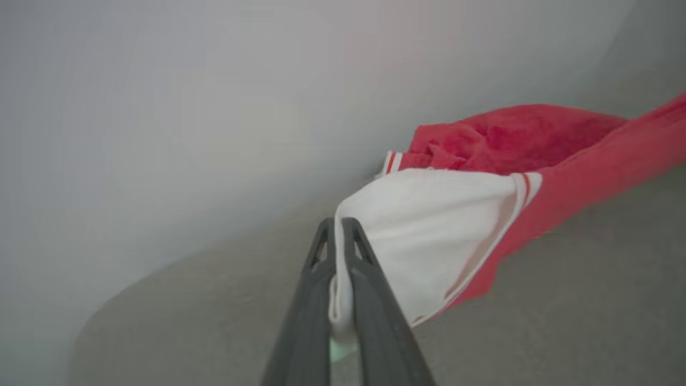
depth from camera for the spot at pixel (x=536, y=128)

Approx. 33.0 centimetres.

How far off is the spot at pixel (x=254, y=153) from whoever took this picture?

Approx. 37.4 centimetres.

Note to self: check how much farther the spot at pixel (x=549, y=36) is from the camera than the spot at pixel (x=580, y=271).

Approx. 16.9 centimetres.

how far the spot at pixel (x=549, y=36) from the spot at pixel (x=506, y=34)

Approx. 9.0 centimetres.

